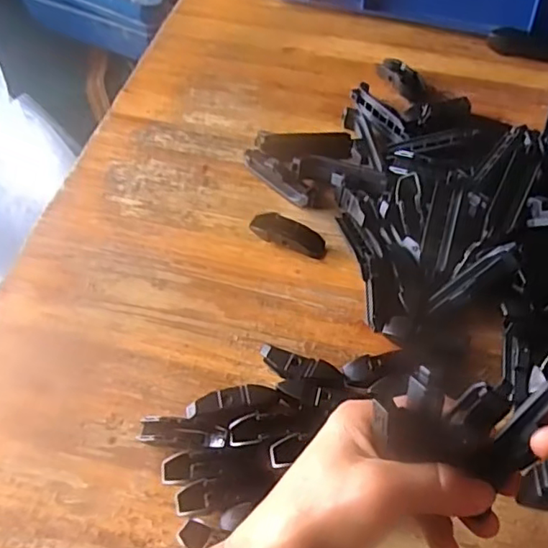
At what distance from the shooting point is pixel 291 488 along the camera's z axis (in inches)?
8.95

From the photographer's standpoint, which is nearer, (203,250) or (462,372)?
(462,372)

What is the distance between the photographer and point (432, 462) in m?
0.213

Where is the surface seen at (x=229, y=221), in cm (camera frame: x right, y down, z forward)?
(-2.9, -3.5, 43.0)

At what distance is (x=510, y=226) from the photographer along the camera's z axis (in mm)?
347

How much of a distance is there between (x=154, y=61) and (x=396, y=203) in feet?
0.891

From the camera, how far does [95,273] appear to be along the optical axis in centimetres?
41.6

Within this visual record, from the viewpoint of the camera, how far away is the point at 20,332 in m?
0.395

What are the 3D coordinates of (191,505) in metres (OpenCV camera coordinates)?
(-0.044, 0.126, 0.303)

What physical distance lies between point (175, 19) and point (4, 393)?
1.204ft

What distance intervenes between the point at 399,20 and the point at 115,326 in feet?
1.199

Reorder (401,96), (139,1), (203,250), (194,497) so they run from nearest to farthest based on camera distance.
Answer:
1. (194,497)
2. (203,250)
3. (401,96)
4. (139,1)

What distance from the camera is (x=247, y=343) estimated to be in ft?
1.204

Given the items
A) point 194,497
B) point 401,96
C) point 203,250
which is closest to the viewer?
point 194,497

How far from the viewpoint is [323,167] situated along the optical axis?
428mm

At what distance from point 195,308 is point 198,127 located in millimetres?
171

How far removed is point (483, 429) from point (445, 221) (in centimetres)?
17.8

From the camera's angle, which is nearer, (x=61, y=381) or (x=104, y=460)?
(x=104, y=460)

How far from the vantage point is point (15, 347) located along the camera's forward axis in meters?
0.387

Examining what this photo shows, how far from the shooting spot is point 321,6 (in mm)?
555

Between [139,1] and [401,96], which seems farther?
[139,1]

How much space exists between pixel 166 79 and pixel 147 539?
14.78 inches

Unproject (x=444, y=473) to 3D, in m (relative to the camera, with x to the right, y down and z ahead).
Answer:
(0.067, 0.079, 0.212)
